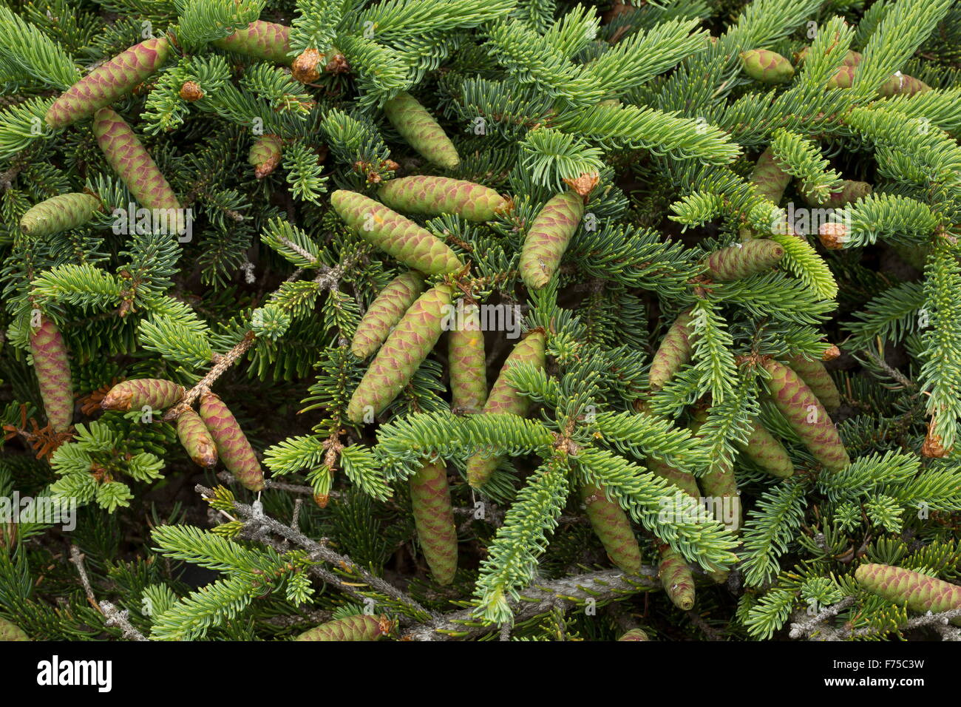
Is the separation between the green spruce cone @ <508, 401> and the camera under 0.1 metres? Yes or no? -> No.
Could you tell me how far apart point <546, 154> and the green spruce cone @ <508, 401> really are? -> 0.072 metres.
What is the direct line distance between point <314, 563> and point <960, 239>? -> 0.212 metres.
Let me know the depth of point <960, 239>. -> 0.343 metres.
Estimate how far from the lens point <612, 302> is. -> 0.362 metres.
